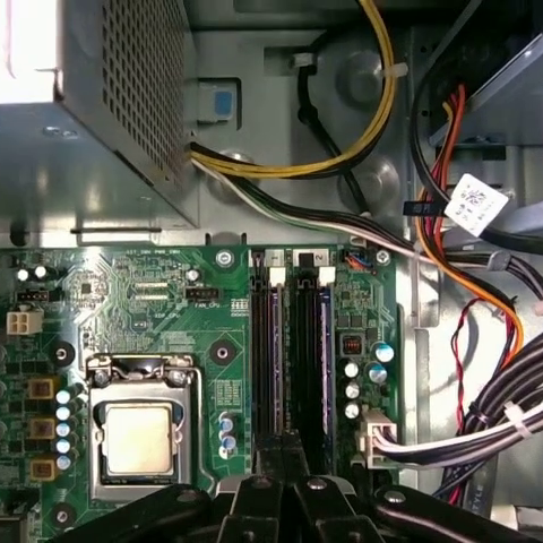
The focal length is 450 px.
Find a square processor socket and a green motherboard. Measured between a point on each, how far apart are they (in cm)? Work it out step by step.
Square processor socket: at (137, 447), depth ≈ 20.0 cm
Green motherboard: at (46, 361), depth ≈ 20.6 cm
Difference across the image ≈ 5.7 cm
Depth difference = 20.6 - 20.0 = 0.6 cm
Total distance = √(difference across the image² + depth difference²) = √(5.7² + 0.6²) = 5.7 cm
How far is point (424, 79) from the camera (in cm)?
17.9
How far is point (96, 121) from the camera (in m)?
0.082
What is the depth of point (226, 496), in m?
0.108
